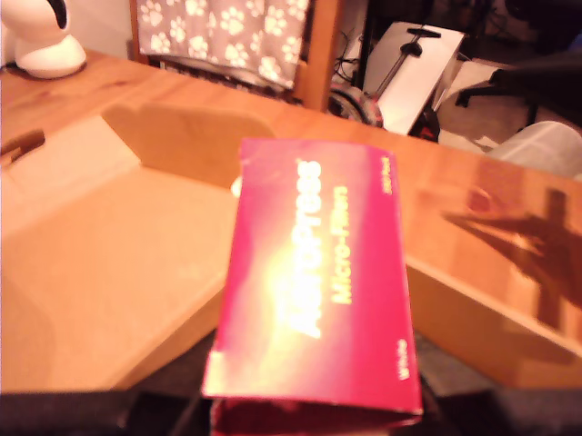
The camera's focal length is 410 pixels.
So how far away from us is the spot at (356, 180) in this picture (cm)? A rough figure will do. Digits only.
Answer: 9
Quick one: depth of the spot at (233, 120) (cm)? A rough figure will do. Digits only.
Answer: 32
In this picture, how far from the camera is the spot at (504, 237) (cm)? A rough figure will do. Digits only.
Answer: 39
